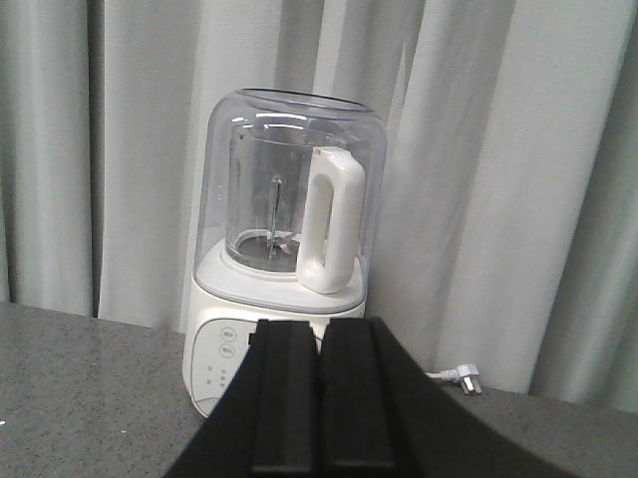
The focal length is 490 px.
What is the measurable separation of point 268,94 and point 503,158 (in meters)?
0.312

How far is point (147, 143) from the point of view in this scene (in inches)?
25.83

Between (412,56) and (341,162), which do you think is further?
(412,56)

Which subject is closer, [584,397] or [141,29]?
[141,29]

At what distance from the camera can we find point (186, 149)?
676 mm

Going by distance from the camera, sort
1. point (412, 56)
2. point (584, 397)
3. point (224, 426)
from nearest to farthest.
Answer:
1. point (224, 426)
2. point (412, 56)
3. point (584, 397)

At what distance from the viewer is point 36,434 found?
0.517 metres

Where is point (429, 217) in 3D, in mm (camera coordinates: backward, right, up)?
(-649, 143, 7)

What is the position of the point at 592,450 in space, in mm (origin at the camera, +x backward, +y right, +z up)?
(-598, 327, -275)

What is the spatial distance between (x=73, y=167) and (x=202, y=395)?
36.4cm

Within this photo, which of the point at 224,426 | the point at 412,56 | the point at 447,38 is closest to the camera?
the point at 224,426

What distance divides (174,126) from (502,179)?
437mm

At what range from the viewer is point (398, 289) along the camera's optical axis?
2.220 ft

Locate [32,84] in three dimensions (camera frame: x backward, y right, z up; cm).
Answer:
(-64.8, -37.5, 18.1)

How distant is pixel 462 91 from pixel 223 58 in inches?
11.59

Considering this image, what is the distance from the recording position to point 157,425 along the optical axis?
550 millimetres

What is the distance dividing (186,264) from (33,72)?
31.5cm

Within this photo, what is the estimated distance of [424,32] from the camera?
578mm

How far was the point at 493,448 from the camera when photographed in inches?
2.65

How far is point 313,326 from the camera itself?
49.2 cm

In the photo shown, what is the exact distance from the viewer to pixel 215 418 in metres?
0.078

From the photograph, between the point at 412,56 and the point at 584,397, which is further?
the point at 584,397

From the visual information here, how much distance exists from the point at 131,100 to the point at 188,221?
0.177 meters
